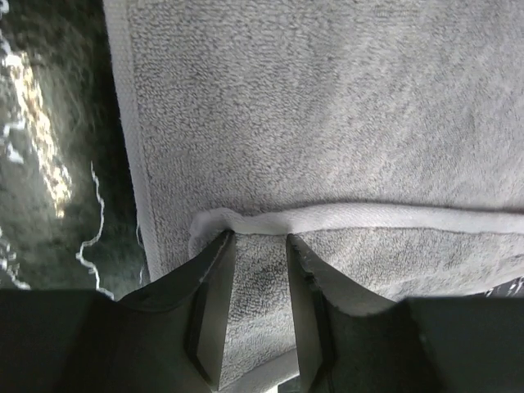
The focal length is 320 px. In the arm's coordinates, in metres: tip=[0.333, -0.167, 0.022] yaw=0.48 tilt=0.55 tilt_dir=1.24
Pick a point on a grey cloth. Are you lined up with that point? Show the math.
Grey cloth: at (263, 106)
Spot straight below the gripper: (258, 239)
Gap right in the image ~ 0.002 m
Gap up in the image ~ 0.061 m
Image right, in the arm's axes = (cos(yaw), sin(yaw)) = (cos(0.48), sin(0.48)) = (0.887, 0.462)
Image up, in the arm's axes = (-sin(yaw), cos(yaw)) = (-0.462, 0.887)
Move = gap right * image right + gap up * image up = 0.002 * (0.887, 0.462) + 0.061 * (-0.462, 0.887) = (-0.026, 0.055) m
New position = tip + move = (0.333, -0.167) + (-0.026, 0.055) = (0.307, -0.112) m
Distance to move = sqrt((-0.026)**2 + 0.055**2) = 0.061 m
Lined up (within 0.02 m)? 0.061 >= 0.02, so no
